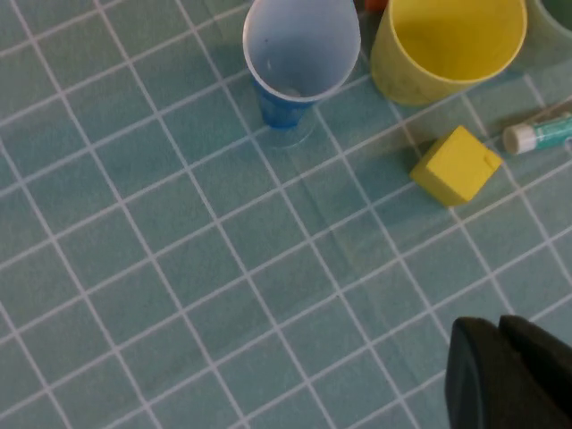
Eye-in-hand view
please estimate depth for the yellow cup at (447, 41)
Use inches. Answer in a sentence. I'd say 14.3 inches.
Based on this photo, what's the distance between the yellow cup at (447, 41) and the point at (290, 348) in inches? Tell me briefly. Around 9.0 inches, point to point.
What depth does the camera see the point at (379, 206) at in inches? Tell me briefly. Estimated at 14.5 inches.
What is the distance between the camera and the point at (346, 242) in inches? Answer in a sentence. It's roughly 14.3 inches from the lens.
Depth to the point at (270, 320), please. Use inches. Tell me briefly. About 14.1 inches.
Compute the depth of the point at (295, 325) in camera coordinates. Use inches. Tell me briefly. Around 14.1 inches.
